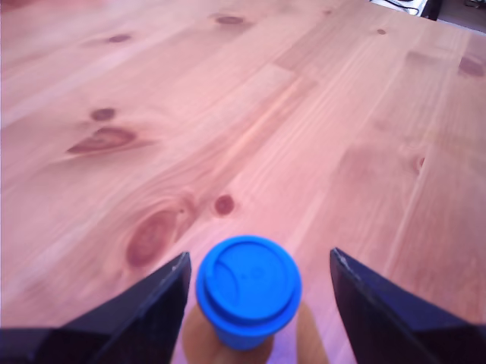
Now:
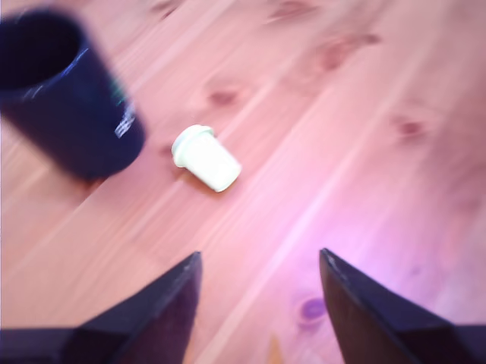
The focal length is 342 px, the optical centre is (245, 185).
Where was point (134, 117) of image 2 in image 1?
out of view
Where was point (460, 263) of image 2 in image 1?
out of view
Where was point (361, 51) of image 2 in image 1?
[196, 231]
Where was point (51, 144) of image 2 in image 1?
out of view
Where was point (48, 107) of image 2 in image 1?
out of view
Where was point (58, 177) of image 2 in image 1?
out of view
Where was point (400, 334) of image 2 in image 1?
on the gripper
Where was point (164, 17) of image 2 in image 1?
out of view
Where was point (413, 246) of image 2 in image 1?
out of view
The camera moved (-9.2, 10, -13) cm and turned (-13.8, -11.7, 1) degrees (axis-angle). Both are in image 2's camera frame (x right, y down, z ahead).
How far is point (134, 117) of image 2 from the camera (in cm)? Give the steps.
In image 1: out of view, so can't triangulate
Depth ≈ 26.0 cm
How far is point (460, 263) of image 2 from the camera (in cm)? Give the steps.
In image 1: out of view, so can't triangulate
Depth ≈ 21.3 cm
